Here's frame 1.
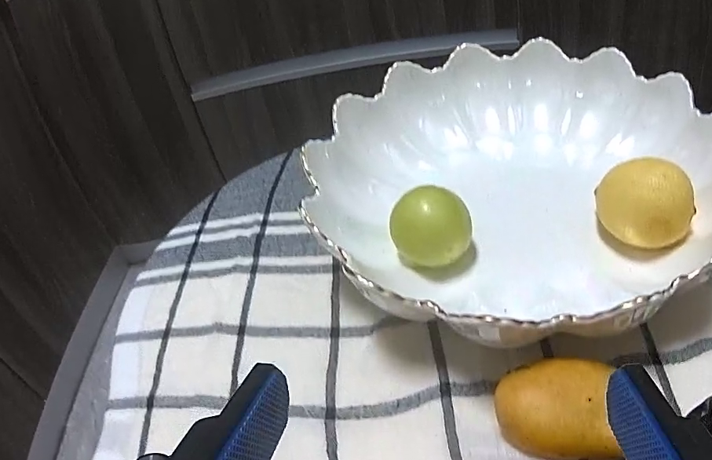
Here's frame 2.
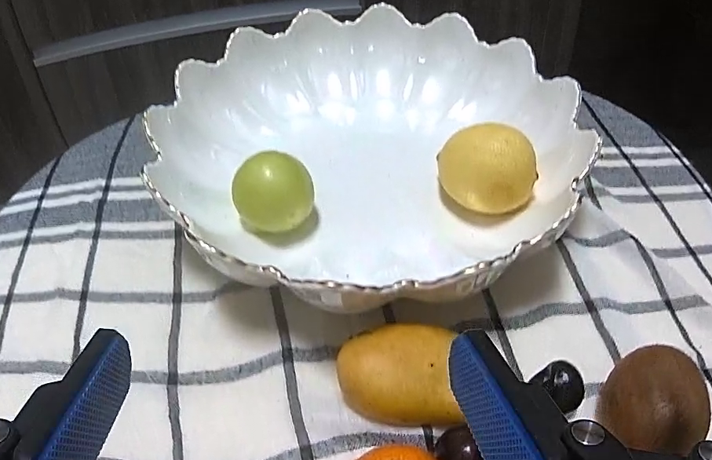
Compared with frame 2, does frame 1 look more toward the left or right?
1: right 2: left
2
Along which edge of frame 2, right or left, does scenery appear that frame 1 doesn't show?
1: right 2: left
1
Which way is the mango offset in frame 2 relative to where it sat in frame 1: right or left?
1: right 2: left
2
